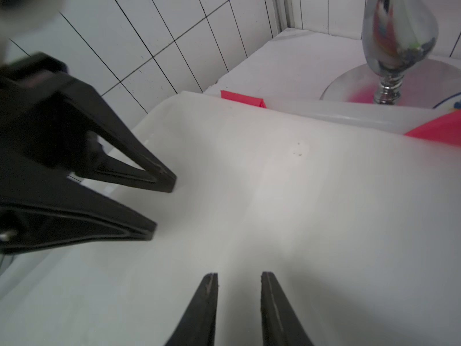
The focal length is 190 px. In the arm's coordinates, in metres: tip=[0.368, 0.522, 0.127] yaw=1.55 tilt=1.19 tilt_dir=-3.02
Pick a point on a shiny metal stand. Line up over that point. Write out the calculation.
Shiny metal stand: pixel (397, 39)
Where the gripper would land: (253, 293)
Offset right in the image ≈ 0.142 m
Offset up in the image ≈ 0.167 m
Image right, in the arm's axes = (cos(yaw), sin(yaw)) = (cos(1.55), sin(1.55)) = (0.021, 1.000)
Image up, in the arm's axes = (-sin(yaw), cos(yaw)) = (-1.000, 0.021)
Move = offset right × image right + offset up × image up = 0.142 × (0.021, 1.000) + 0.167 × (-1.000, 0.021) = (-0.164, 0.146) m
New position = tip + move = (0.368, 0.522) + (-0.164, 0.146) = (0.204, 0.668) m
Length of the move = √((-0.164)² + 0.146²) = 0.220 m
Lined up before the move (within 0.02 m)? 0.220 ≥ 0.02, so no
